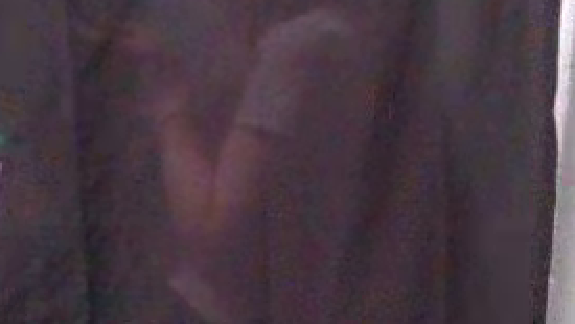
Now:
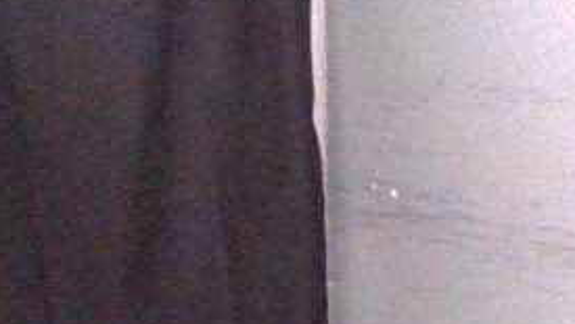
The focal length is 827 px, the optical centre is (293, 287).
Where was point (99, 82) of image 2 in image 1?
[339, 58]
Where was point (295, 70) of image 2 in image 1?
[541, 54]
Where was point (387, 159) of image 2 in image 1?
out of view
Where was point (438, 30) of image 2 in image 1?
out of view
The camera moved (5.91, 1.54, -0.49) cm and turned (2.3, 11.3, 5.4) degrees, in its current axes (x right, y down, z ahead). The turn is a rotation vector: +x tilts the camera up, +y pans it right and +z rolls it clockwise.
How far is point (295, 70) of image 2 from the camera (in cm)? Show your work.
Match in image 1: (541, 54)
Lens distortion: small
With the camera's turn undone = (541, 54) rotated by (-2.3, -11.3, -5.4) degrees = (350, 83)
Disparity in x = 350 - 295 = 55 px
Pixels from centre = 350 - 293 = 57 px
Depth = (focal length * move right - pixels from centre * move ahead) / disparity = (827 * 5.91 - 57 * (-0.49)) / 55 = (4887.57 - (-27.93)) / 55 = 4915.5 / 55 = 89.4 cm
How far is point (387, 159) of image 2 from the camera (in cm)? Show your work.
Match in image 1: out of view, so can't triangulate
Depth by eye ≈ 88.4 cm
